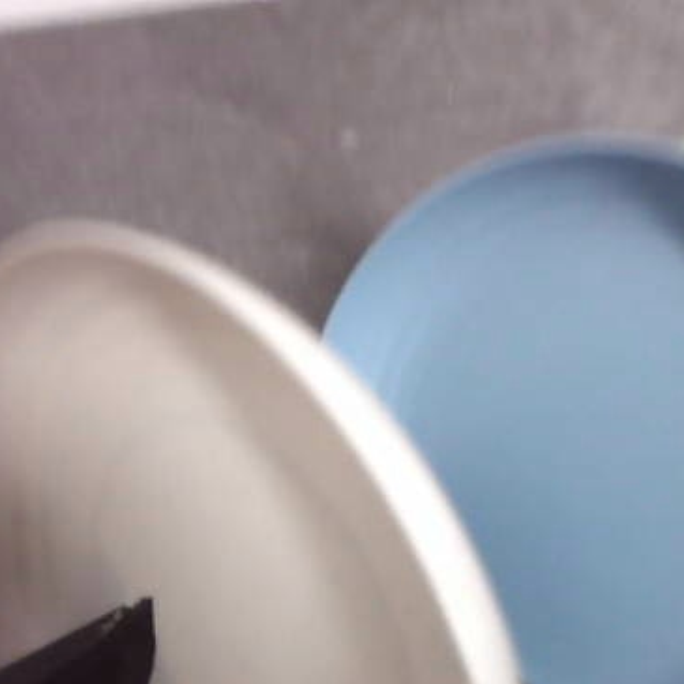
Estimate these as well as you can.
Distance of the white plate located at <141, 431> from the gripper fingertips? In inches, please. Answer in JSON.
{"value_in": 4.1}
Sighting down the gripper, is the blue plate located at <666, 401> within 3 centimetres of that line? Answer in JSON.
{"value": false}
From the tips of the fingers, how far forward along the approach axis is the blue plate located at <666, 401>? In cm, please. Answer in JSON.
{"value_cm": 13.0}
